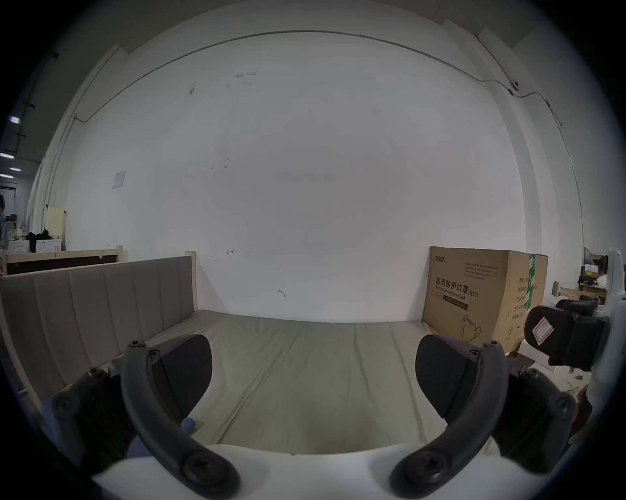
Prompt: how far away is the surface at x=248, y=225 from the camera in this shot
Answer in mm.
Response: Approximately 1045 mm

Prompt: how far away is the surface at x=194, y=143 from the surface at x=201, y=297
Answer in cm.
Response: Approximately 110.6 cm

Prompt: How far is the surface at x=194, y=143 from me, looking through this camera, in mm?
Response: Approximately 1029 mm

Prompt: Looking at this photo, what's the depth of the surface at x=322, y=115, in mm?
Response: Approximately 1019 mm

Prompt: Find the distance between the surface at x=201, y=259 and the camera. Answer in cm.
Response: Approximately 105.3 cm

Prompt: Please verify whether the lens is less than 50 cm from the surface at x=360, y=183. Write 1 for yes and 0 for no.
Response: 0

